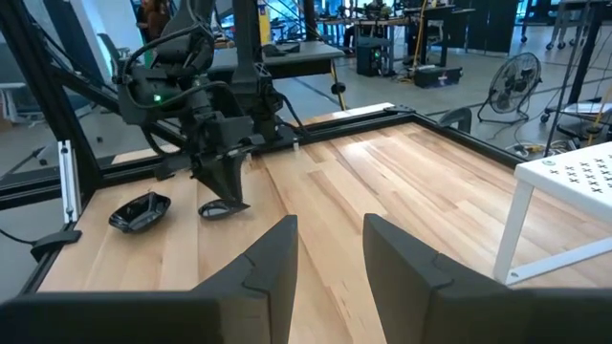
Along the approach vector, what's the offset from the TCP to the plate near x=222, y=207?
340 mm
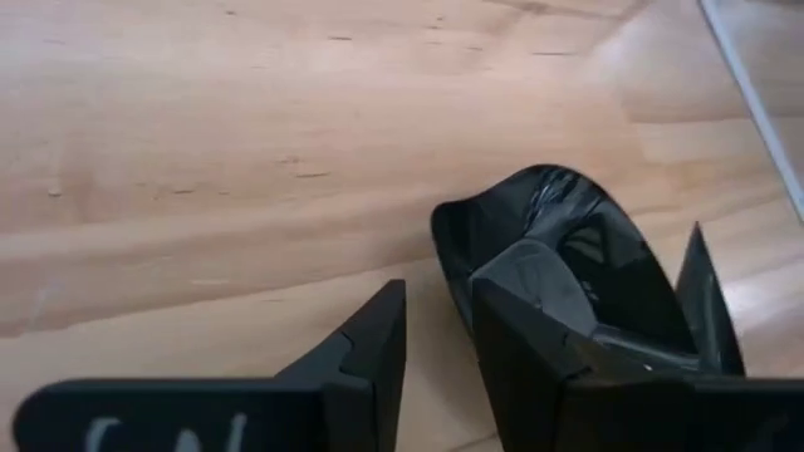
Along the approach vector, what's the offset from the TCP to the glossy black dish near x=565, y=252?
35 mm
